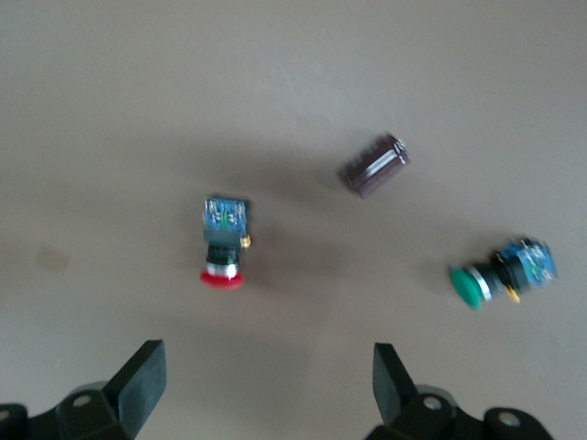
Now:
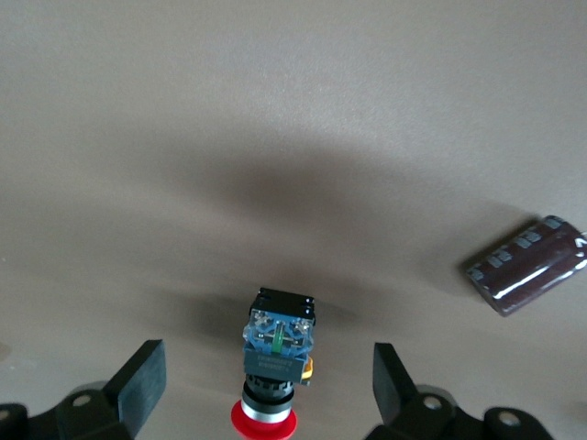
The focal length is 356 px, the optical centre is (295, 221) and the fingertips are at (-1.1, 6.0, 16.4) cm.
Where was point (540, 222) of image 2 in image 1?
[381, 138]
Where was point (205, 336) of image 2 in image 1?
[181, 228]
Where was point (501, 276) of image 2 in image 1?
[357, 173]
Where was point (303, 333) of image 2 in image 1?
[239, 216]
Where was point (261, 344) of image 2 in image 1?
[214, 223]
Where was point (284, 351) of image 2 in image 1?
[229, 228]
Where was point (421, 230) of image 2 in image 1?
[314, 150]
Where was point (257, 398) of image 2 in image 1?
[215, 260]
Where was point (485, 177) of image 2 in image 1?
[349, 113]
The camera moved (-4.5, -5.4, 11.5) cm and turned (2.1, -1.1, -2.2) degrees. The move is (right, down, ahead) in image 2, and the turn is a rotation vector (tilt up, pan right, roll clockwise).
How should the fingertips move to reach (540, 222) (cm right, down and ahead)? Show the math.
In image 1: (381, 138)
Lens distortion: small
Corrected for the turn = (381, 138) rotated by (-2.1, 1.1, 2.2) degrees = (390, 155)
Shift in x = 390 - 540 = -150 px
Pixels from centre = 390 - 295 = 95 px
Depth = (focal length * move right - pixels from centre * move ahead) / shift = (356 * (-4.5) - 95 * 11.5) / (-150) = (-1602 - 1092.5) / (-150) = -2694.5 / (-150) = 18.0 cm
Right of the camera ~ 12.6 cm
Down from the camera ~ 0.0 cm
From the fingertips = (right, down, depth) - fingertips = (12.6, 0.0, 18.0) - (-1.1, 6.0, 16.4) = (13.7, -6.0, 1.6) cm
Between the fingers? no
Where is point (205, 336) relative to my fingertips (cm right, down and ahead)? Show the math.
In image 1: (181, 228)
Lens distortion: small
Corrected for the turn = (181, 228) rotated by (-2.1, 1.1, 2.2) degrees = (188, 237)
Shift in y = 237 - 336 = -99 px
Pixels from centre = 237 - 221 = 16 px
Depth = (focal length * move down - pixels from centre * move ahead) / shift = (356 * (-5.4) - 16 * 11.5) / (-99) = (-1922.4 - 184) / (-99) = -2106.4 / (-99) = 21.3 cm
Right of the camera = (x - centre x) * depth / focal length = (205 - 295) * 21.3 / 356 = -5.4 cm
Down from the camera = (y - centre y) * depth / focal length = (336 - 221) * 21.3 / 356 = 6.9 cm
From the fingertips = (right, down, depth) - fingertips = (-5.4, 6.9, 21.3) - (-1.1, 6.0, 16.4) = (-4.3, 0.9, 4.9) cm
Between the fingers? no
